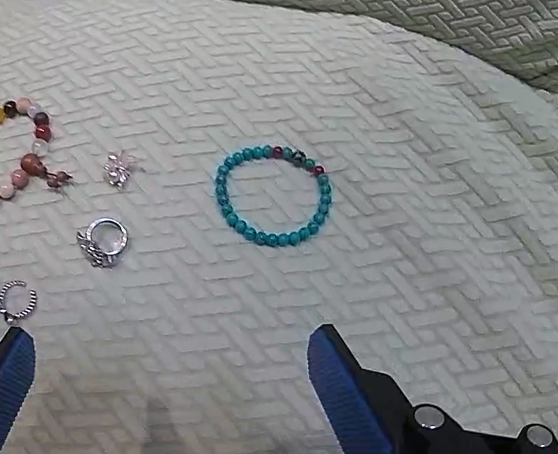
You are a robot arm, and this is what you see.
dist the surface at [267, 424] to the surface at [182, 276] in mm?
82 mm.

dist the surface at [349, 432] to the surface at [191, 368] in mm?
117 mm.

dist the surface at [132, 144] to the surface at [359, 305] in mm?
149 mm.

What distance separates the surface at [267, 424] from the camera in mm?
188 mm.

